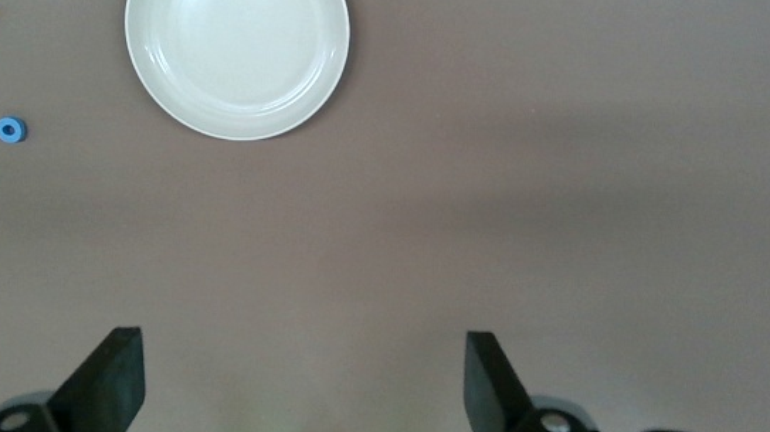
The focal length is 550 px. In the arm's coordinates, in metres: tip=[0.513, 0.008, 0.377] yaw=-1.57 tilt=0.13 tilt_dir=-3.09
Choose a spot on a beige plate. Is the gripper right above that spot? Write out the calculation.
Beige plate: pixel (237, 26)
Spot straight below the gripper: (327, 108)
Gap right in the picture ≈ -0.081 m
Gap up in the picture ≈ 0.079 m
Picture right, in the arm's axes = (cos(yaw), sin(yaw)) = (cos(-1.57), sin(-1.57)) = (0.001, -1.000)
Picture up, in the arm's axes = (-sin(yaw), cos(yaw)) = (1.000, 0.001)
Move = gap right × picture right + gap up × picture up = -0.081 × (0.001, -1.000) + 0.079 × (1.000, 0.001) = (0.079, 0.081) m
Target = tip + move = (0.513, 0.008) + (0.079, 0.081) = (0.592, 0.089) m
Distance to move = √(0.079² + 0.081²) = 0.113 m
Lined up (within 0.02 m)? 0.113 ≥ 0.02, so no
